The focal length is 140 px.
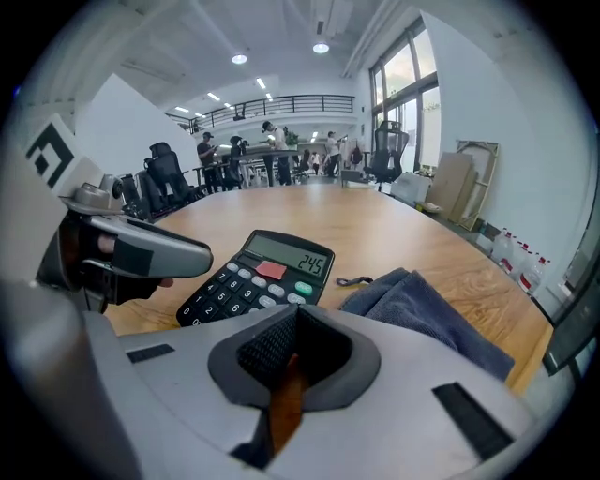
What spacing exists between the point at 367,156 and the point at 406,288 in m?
2.430

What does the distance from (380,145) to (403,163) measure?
91.84 inches

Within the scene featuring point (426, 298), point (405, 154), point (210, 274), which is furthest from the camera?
point (405, 154)

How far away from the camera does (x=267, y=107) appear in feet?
14.596

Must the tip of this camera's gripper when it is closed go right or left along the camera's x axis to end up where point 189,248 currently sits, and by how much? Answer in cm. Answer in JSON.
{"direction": "left", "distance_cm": 8.0}

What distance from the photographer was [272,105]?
442.2 centimetres

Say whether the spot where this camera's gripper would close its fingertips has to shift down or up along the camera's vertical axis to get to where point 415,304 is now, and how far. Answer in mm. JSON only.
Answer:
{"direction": "down", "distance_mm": 23}

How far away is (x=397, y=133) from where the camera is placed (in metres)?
1.448

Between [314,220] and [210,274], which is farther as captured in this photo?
[314,220]

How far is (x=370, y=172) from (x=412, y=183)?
884mm

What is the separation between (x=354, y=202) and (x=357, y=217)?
16.4 cm

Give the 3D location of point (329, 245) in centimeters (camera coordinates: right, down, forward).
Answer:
(5.2, 1.6, 24.5)

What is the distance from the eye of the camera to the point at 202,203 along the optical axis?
2.063 ft

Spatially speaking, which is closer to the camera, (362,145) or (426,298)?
(426,298)

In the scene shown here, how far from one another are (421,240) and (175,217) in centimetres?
80.1

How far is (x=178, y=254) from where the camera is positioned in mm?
87

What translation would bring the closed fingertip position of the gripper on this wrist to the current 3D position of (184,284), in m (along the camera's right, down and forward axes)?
(-0.166, 0.019, 0.063)

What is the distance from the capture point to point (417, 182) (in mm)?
1851

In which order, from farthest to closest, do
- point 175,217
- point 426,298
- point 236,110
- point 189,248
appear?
point 236,110
point 175,217
point 426,298
point 189,248

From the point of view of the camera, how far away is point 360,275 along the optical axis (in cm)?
17.7

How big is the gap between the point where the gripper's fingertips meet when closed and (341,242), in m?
0.173

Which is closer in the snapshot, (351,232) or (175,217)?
(351,232)

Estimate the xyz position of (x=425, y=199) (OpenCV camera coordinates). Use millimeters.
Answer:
(2065, -612, 1846)

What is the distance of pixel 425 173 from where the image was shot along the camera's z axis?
197.1cm

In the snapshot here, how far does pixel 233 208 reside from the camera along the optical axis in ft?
1.631

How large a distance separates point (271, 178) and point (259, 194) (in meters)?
1.003

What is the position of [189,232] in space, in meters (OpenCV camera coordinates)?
(-0.303, -0.009, 0.330)
